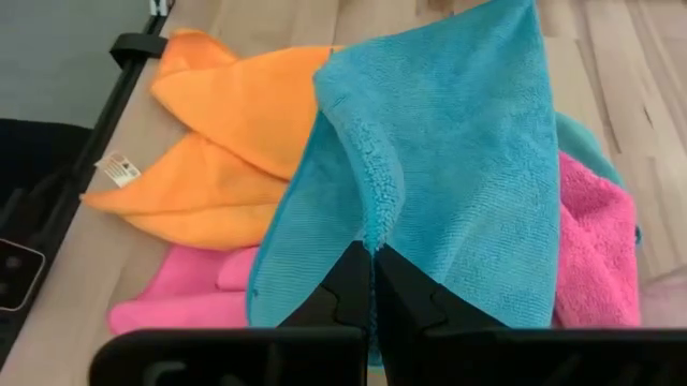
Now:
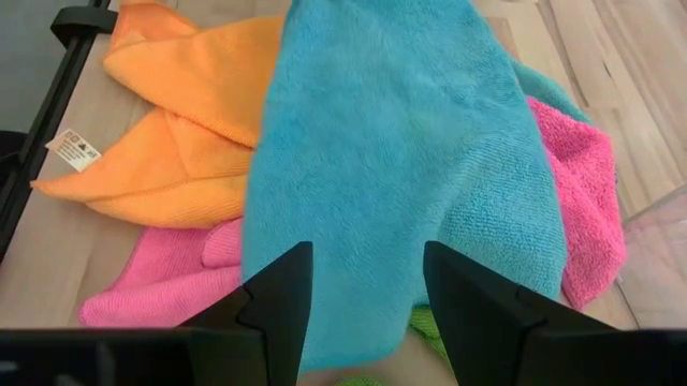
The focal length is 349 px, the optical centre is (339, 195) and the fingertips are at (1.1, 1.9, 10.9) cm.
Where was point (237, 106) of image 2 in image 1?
[266, 135]
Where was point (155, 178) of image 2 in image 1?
[185, 199]
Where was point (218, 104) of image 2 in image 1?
[249, 133]
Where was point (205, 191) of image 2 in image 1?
[228, 217]
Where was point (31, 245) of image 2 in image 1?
[76, 252]
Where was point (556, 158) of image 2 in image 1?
[570, 213]
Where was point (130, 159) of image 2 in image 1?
[165, 179]
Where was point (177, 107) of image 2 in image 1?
[211, 133]
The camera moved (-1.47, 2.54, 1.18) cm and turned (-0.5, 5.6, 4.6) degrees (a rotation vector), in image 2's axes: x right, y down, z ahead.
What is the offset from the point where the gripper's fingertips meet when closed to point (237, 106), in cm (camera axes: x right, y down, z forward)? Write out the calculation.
Match in image 1: (266, 135)
Lens distortion: small
Corrected for the turn = (266, 135) rotated by (0.5, -5.6, -4.6) degrees = (225, 138)
Disparity in y = 138 − 106 = 32 px
Pixels from centre = 138 − 195 = -57 px
Depth = (focal length × move down − pixels from centre × move ahead) ÷ disparity = (349 × 2.54 − (-57) × 1.18) ÷ 32 = (886.46 − (-67.26)) ÷ 32 = 953.72 ÷ 32 = 29.8 cm
Right of the camera = (x − centre x) × depth ÷ focal length = (237 − 339) × 29.8 ÷ 349 = -8.7 cm
Down from the camera = (y − centre y) × depth ÷ focal length = (106 − 195) × 29.8 ÷ 349 = -7.6 cm
Offset = (right, down, depth) − fingertips = (-8.7, -7.6, 29.8) − (1.1, 1.9, 10.9) = (-9.8, -9.5, 18.9) cm
Is that point where the fingertips would close? no
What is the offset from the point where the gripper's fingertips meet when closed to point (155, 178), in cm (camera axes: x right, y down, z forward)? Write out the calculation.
Match in image 1: (185, 199)
Lens distortion: small
Corrected for the turn = (185, 199) rotated by (0.5, -5.6, -4.6) degrees = (143, 210)
Disparity in y = 210 − 178 = 32 px
Pixels from centre = 210 − 195 = 15 px
Depth = (focal length × move down − pixels from centre × move ahead) ÷ disparity = (349 × 2.54 − 15 × 1.18) ÷ 32 = (886.46 − 17.7) ÷ 32 = 868.76 ÷ 32 = 27.1 cm
Right of the camera = (x − centre x) × depth ÷ focal length = (155 − 339) × 27.1 ÷ 349 = -14.3 cm
Down from the camera = (y − centre y) × depth ÷ focal length = (178 − 195) × 27.1 ÷ 349 = -1.3 cm
Offset = (right, down, depth) − fingertips = (-14.3, -1.3, 27.1) − (1.1, 1.9, 10.9) = (-15.4, -3.2, 16.2) cm
Is that point where the fingertips would close? no
